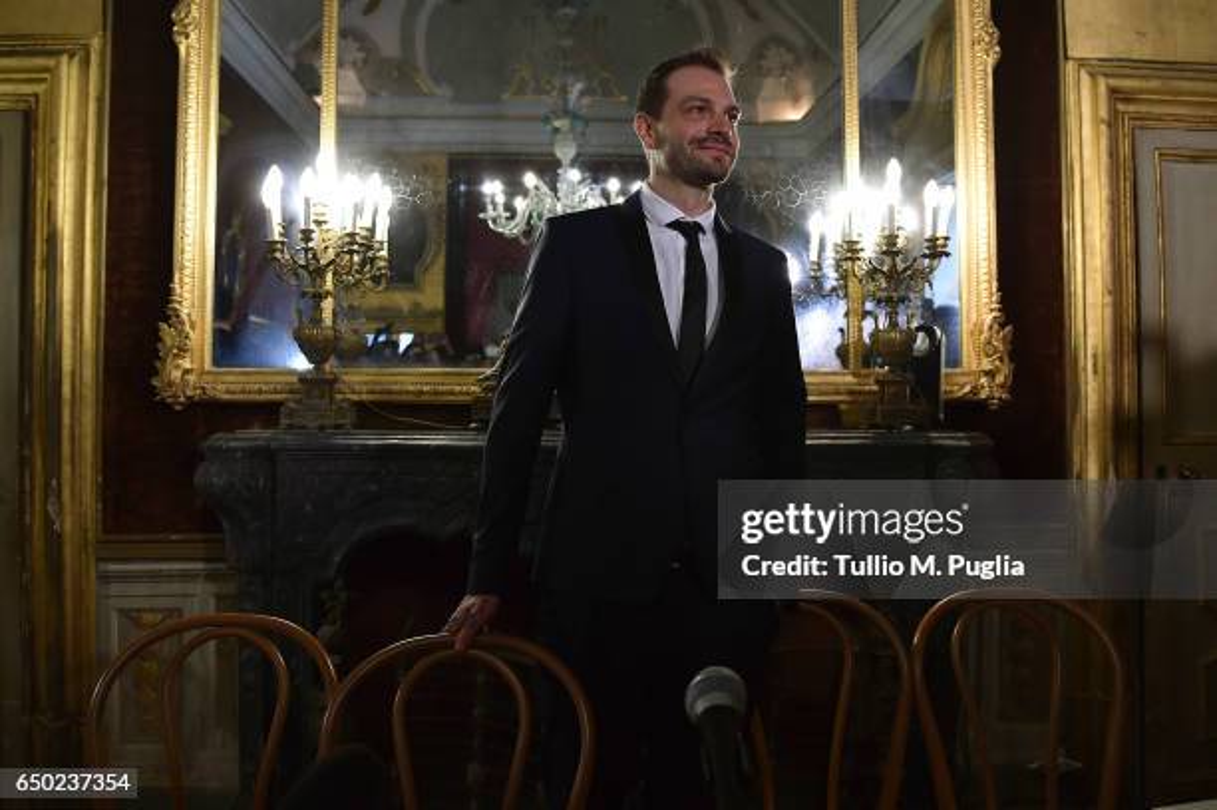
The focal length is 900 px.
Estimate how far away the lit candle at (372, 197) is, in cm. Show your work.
Endpoints: (377, 172), (368, 229)
Real span ≈ 16.4 cm
Span in pixels = sqrt((377 - 368)^2 + (229 - 172)^2) = 58 px
Depth = focal length * real span / span in pixels = 900 * 16.4 / 58 = 254.5 cm
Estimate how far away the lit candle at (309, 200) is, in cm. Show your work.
Endpoints: (309, 165), (308, 227)
Real span ≈ 16.7 cm
Span in pixels = sqrt((309 - 308)^2 + (227 - 165)^2) = 62 px
Depth = focal length * real span / span in pixels = 900 * 16.7 / 62 = 242.4 cm
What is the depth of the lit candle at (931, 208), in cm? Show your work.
Endpoints: (931, 179), (931, 237)
Real span ≈ 16.4 cm
Span in pixels = 237 - 179 = 58 px
Depth = focal length * real span / span in pixels = 900 * 16.4 / 58 = 254.5 cm
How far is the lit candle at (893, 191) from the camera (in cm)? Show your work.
Endpoints: (893, 158), (891, 233)
Real span ≈ 21.6 cm
Span in pixels = sqrt((893 - 891)^2 + (233 - 158)^2) = 75 px
Depth = focal length * real span / span in pixels = 900 * 21.6 / 75 = 259.2 cm
